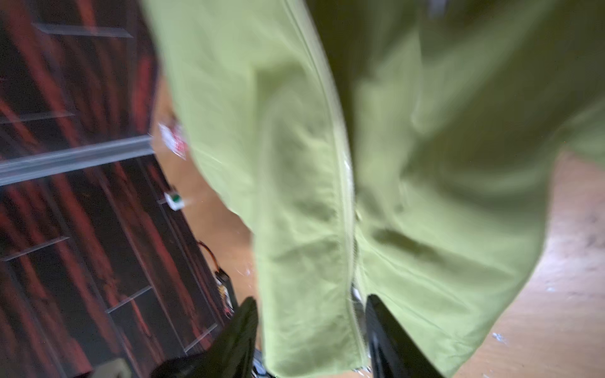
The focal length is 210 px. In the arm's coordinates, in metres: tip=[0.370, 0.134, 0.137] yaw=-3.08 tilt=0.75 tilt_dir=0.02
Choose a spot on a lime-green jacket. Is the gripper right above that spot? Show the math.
Lime-green jacket: at (379, 122)
Where the gripper would land: (381, 228)
Offset right in the image ≈ -0.011 m
Offset up in the image ≈ 0.066 m
Image right, in the arm's axes = (cos(yaw), sin(yaw)) = (cos(-3.08), sin(-3.08)) = (-0.998, -0.062)
Image up, in the arm's axes = (-sin(yaw), cos(yaw)) = (0.062, -0.998)
Move = offset right × image right + offset up × image up = -0.011 × (-0.998, -0.062) + 0.066 × (0.062, -0.998) = (0.015, -0.065) m
New position = tip + move = (0.370, 0.134) + (0.015, -0.065) = (0.385, 0.069) m
Length of the move = √(0.015² + (-0.065)²) = 0.067 m
Lined up (within 0.02 m)? 0.067 ≥ 0.02, so no
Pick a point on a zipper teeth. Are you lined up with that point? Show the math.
Zipper teeth: at (345, 152)
Where the gripper would land: (381, 228)
Offset right in the image ≈ -0.024 m
Offset up in the image ≈ 0.050 m
Image right, in the arm's axes = (cos(yaw), sin(yaw)) = (cos(-3.08), sin(-3.08)) = (-0.998, -0.062)
Image up, in the arm's axes = (-sin(yaw), cos(yaw)) = (0.062, -0.998)
Move = offset right × image right + offset up × image up = -0.024 × (-0.998, -0.062) + 0.050 × (0.062, -0.998) = (0.027, -0.048) m
New position = tip + move = (0.370, 0.134) + (0.027, -0.048) = (0.397, 0.086) m
Length of the move = √(0.027² + (-0.048)²) = 0.055 m
Lined up (within 0.02 m)? 0.055 ≥ 0.02, so no
